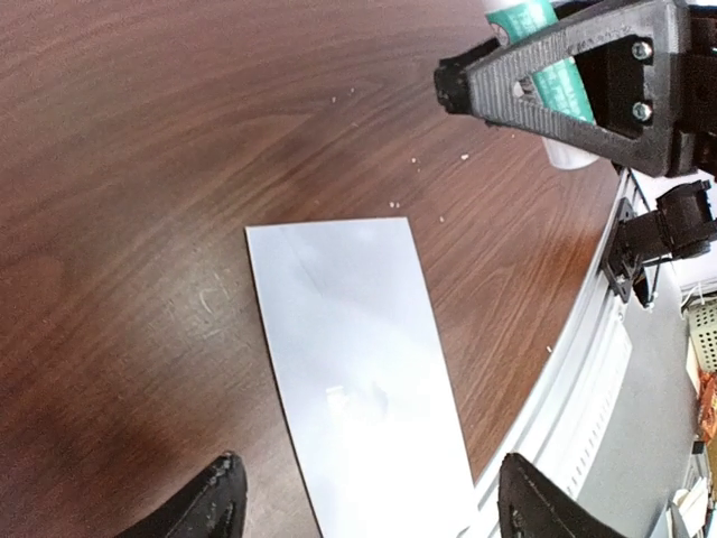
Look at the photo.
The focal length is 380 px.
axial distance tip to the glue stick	2.3 in.
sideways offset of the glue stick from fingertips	Right by 1.8 in.
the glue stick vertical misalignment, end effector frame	Up by 4.9 in.
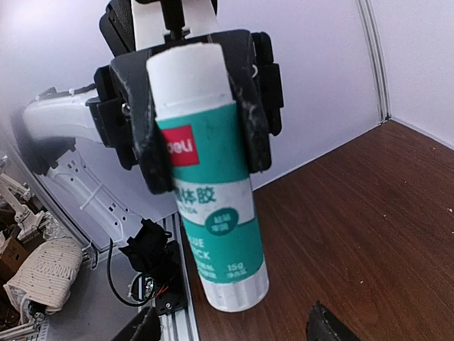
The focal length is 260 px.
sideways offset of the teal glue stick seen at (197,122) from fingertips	Left by 0.4 in.
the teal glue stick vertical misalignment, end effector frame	Up by 3.0 in.
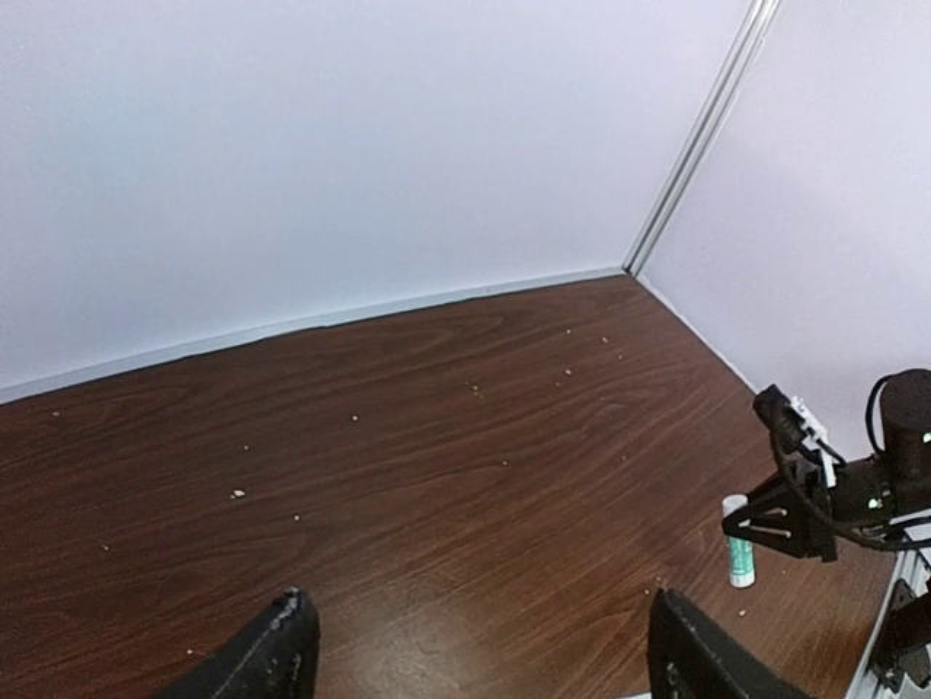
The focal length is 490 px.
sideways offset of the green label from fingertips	Right by 9.2 in.
